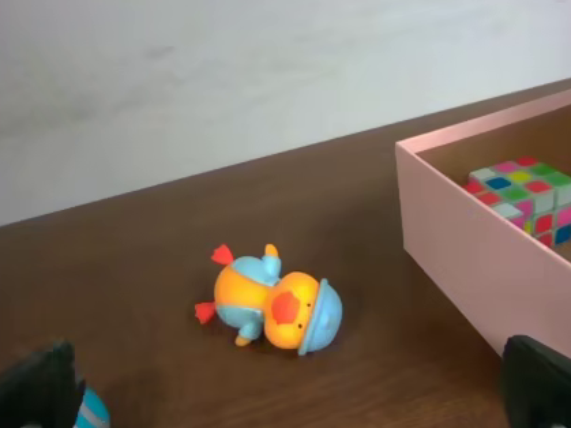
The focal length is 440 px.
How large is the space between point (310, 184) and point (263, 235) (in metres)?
0.11

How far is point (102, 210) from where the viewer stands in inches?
23.06

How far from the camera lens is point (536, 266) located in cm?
21.7

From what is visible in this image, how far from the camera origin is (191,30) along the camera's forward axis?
53.4 centimetres

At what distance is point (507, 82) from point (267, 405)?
0.58 meters

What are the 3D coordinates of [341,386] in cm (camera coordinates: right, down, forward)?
(3.6, 11.1, 28.5)

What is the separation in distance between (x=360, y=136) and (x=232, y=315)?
37.8cm

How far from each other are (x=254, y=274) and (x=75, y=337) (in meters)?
0.18

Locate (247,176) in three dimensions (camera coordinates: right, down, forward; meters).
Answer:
(-0.050, -0.049, 0.582)

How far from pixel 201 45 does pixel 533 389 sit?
1.779ft

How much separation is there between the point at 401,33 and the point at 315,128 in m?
0.17

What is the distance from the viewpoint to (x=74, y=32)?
51.4 cm

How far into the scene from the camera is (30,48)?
20.27 inches

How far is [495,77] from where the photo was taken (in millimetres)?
628

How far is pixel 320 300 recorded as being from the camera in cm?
29.5

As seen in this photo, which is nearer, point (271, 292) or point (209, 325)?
point (271, 292)

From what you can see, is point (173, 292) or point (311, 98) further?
point (311, 98)

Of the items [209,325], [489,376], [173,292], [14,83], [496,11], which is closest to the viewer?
[489,376]

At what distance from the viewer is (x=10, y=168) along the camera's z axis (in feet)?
1.89

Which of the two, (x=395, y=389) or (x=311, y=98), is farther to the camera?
(x=311, y=98)

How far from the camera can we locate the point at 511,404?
91 mm

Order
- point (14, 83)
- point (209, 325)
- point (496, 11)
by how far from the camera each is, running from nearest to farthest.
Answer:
1. point (209, 325)
2. point (14, 83)
3. point (496, 11)

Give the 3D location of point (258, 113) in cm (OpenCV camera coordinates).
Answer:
(-3.6, -13.5, 59.6)
